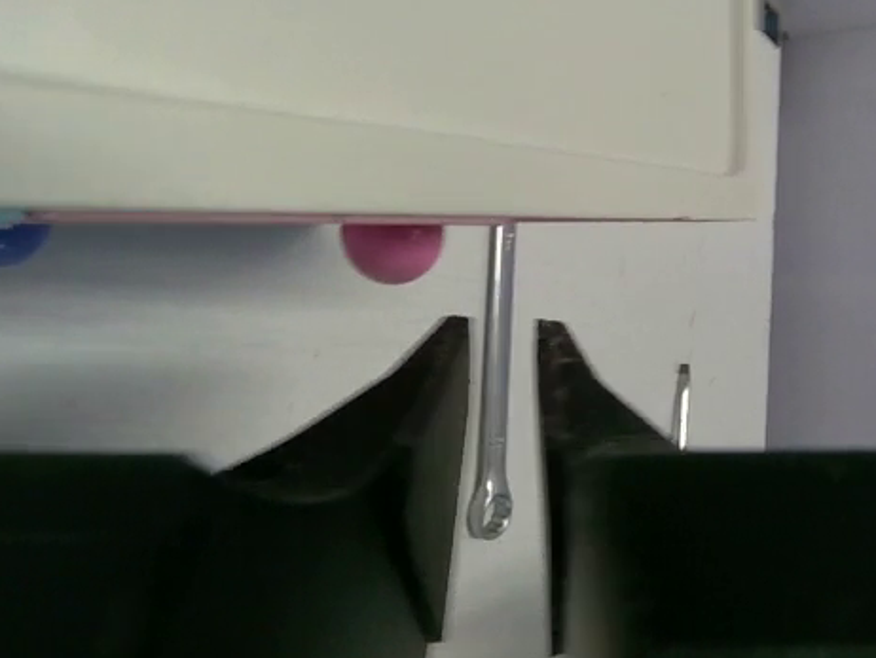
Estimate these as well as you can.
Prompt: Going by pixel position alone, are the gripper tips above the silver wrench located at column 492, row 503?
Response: yes

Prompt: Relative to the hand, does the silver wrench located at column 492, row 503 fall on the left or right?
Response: left

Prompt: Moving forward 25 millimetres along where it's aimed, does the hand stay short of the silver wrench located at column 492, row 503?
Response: yes

